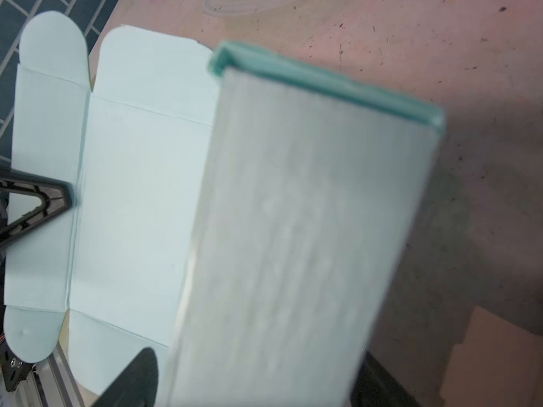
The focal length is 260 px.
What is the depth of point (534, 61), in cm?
14.6
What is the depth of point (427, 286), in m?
0.14
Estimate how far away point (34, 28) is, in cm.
14.4
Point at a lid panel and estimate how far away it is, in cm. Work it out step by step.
Location: (142, 190)
Edges: (113, 325), (152, 111)
Span in the image = √((152 - 113)² + (325 - 111)²) = 218 px
Real span ≈ 13.7 cm
Depth = focal length · real span / span in the image = 260 · 13.7 / 218 = 16.3 cm
